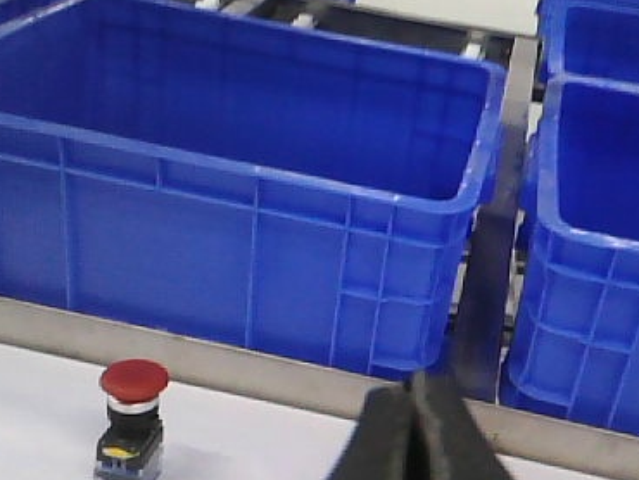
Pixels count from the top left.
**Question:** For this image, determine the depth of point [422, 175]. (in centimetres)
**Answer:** 85.8 centimetres.

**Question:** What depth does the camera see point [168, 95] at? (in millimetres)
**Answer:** 894 millimetres.

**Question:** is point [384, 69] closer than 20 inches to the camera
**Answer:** No.

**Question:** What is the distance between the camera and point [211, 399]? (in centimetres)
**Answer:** 63.4 centimetres.

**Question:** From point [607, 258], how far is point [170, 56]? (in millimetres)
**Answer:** 519 millimetres.

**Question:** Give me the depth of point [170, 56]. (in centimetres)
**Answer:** 87.5 centimetres.

